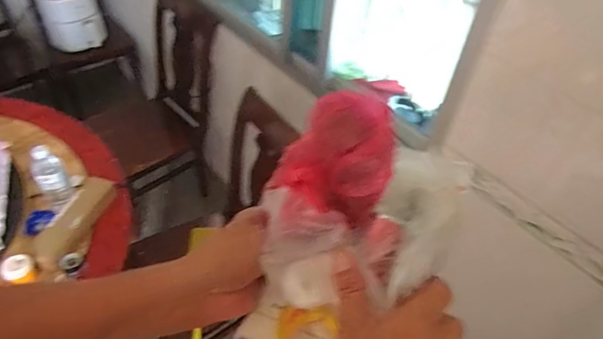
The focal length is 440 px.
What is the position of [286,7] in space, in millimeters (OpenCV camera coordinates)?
(-56, -590, 1598)

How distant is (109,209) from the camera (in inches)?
45.62

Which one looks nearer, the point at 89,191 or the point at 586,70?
the point at 586,70

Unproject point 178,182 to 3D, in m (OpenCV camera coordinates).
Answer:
(-0.551, 0.060, 1.973)

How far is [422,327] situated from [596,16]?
2.389ft

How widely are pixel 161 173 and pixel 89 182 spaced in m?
0.724

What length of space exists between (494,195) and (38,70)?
2241 millimetres

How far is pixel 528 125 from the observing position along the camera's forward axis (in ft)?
2.994

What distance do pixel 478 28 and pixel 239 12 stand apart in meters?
0.943

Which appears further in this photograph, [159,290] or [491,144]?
[491,144]

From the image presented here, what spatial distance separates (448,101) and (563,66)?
0.263m

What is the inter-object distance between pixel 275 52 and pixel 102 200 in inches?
30.79

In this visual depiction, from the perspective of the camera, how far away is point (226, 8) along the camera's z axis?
1578 millimetres

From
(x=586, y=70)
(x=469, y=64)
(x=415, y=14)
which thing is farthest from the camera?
(x=415, y=14)

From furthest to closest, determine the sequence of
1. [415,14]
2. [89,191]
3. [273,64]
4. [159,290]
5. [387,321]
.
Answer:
[273,64]
[415,14]
[89,191]
[159,290]
[387,321]

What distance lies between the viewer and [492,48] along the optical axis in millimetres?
892

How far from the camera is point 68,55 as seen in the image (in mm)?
2205

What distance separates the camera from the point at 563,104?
0.853 meters

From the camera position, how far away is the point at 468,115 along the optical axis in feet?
3.267

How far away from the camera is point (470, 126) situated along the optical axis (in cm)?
100.2

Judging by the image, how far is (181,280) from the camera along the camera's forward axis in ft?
1.017

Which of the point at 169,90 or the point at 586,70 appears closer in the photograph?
the point at 586,70

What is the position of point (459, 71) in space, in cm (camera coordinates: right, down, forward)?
(35.5, -22.1, 98.8)
